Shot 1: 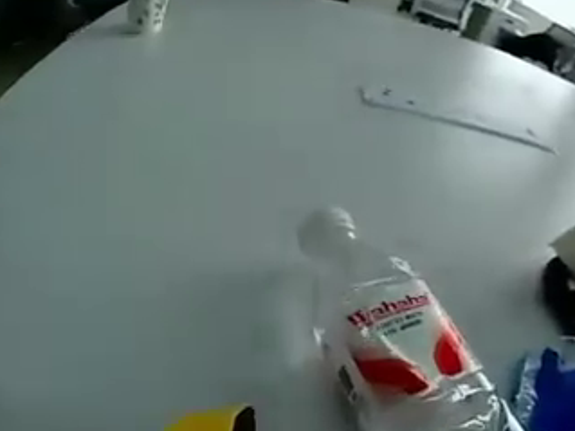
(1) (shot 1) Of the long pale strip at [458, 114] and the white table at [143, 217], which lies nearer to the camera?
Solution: white table
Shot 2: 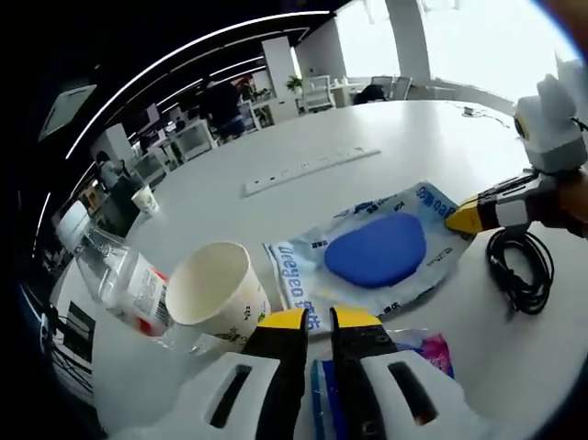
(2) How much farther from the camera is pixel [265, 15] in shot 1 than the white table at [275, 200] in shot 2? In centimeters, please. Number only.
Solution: 32.3
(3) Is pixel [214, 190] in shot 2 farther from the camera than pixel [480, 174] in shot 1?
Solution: Yes.
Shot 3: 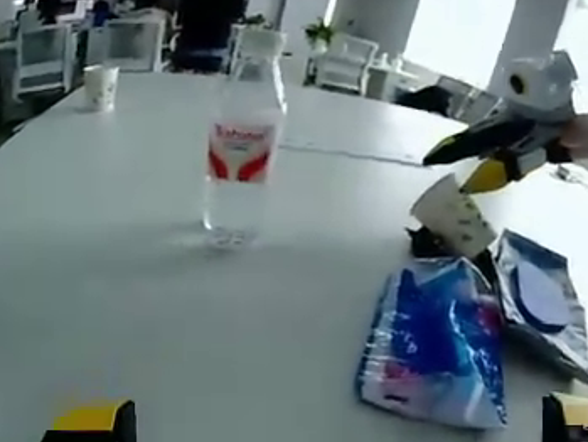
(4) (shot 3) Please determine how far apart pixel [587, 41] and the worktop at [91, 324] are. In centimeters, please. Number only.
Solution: 318.3
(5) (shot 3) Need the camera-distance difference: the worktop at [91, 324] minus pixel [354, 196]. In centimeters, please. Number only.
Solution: -23.6
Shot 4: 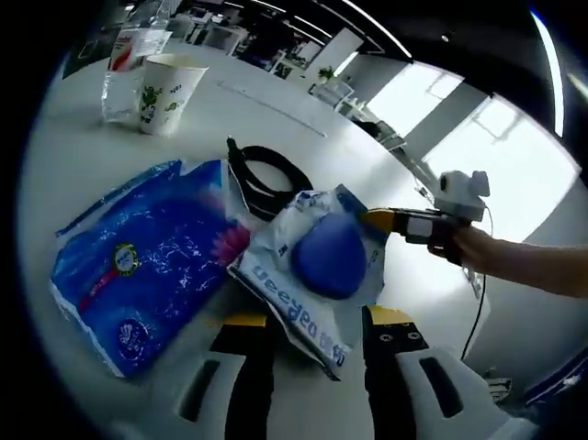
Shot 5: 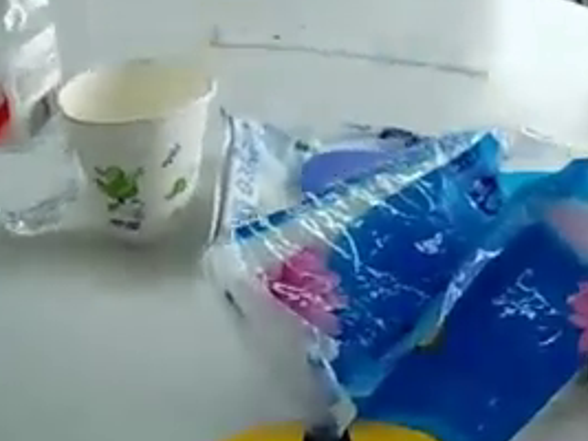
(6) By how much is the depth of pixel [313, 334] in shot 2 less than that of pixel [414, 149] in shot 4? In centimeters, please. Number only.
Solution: 234.5
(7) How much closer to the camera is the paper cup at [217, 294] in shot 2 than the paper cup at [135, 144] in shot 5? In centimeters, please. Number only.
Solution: 4.6
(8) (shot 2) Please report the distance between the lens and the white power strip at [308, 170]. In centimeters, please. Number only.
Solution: 36.8
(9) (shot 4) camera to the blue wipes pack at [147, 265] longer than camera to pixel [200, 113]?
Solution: No.
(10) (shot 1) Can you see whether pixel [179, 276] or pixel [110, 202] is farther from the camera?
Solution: pixel [110, 202]
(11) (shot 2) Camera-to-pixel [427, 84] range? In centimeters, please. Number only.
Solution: 169.7
